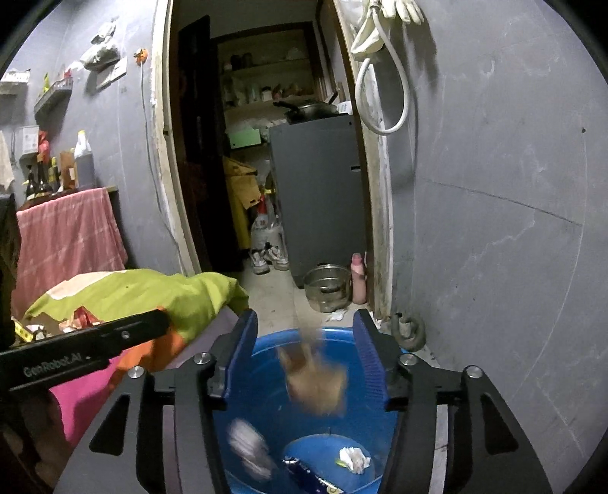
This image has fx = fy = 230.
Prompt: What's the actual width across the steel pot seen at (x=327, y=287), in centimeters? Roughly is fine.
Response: around 21 centimeters

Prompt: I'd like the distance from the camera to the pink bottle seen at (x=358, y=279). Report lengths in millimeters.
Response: around 1006 millimeters

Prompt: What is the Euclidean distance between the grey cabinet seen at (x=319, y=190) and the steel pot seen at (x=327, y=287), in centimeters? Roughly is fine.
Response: around 45 centimeters

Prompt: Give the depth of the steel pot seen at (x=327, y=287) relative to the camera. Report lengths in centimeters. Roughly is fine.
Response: around 98 centimeters

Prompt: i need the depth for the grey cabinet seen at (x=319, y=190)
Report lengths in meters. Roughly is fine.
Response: around 1.07 meters

